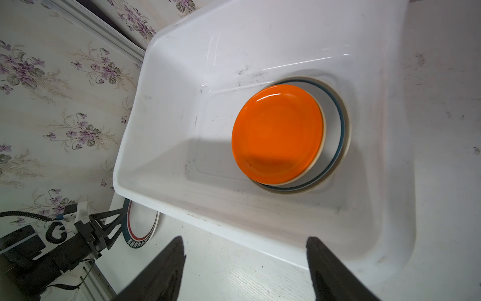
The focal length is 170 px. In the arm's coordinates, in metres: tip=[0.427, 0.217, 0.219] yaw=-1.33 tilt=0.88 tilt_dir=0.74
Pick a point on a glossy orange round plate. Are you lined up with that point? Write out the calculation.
Glossy orange round plate: pixel (277, 133)
Spot straight below the gripper: (308, 218)
Offset right in the picture ≈ -0.028 m
Offset up in the picture ≈ 0.122 m
Picture right, in the arm's axes = (cos(yaw), sin(yaw)) = (cos(-1.33), sin(-1.33)) = (0.238, -0.971)
Picture up, in the arm's axes = (-sin(yaw), cos(yaw)) = (0.971, 0.238)
Move = offset right * picture right + offset up * picture up = -0.028 * (0.238, -0.971) + 0.122 * (0.971, 0.238) = (0.112, 0.056) m
Goal = tip + move = (0.427, 0.217) + (0.112, 0.056) = (0.539, 0.273) m
Distance to move = sqrt(0.112^2 + 0.056^2) = 0.125 m
Lined up (within 0.02 m)? 0.125 >= 0.02, so no
